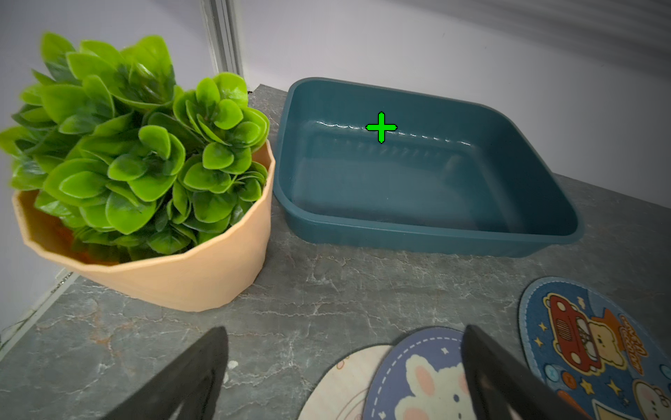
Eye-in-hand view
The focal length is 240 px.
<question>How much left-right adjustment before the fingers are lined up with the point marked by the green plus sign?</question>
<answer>That's 7.4 centimeters to the right.</answer>
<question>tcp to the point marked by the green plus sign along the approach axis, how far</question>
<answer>Approx. 34.6 centimeters.</answer>
